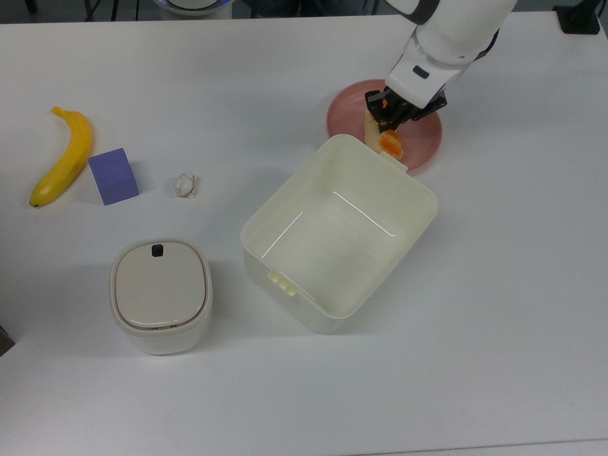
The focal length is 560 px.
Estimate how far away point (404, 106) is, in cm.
85.6
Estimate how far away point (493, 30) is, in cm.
67.3
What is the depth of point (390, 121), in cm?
91.0
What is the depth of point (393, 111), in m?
0.88
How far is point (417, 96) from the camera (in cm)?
73.4
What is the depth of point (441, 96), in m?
0.87
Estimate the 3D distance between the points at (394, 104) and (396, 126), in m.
0.07
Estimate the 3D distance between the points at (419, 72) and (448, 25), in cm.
7.3
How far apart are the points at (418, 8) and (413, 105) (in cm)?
20.4
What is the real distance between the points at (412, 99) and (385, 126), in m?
0.19
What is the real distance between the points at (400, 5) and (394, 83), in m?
0.10
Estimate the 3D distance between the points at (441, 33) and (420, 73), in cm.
5.8
